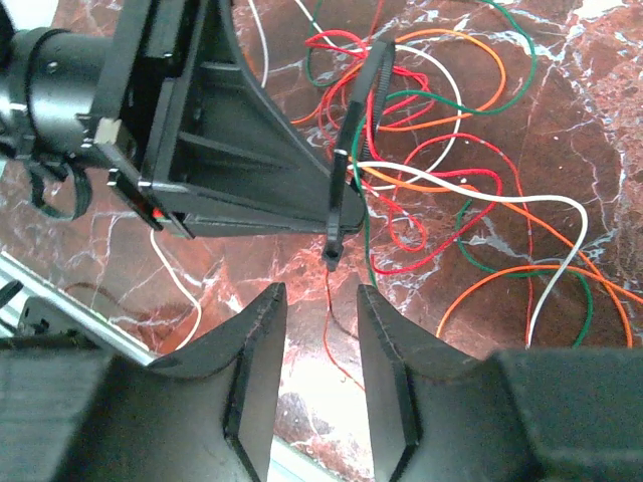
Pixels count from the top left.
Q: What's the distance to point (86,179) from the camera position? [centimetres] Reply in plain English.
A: It's about 17.5 cm away.
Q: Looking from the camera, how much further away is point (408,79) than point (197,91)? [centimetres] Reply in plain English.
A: by 10.6 cm
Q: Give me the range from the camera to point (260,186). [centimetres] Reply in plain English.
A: I'd estimate 16.1 cm.
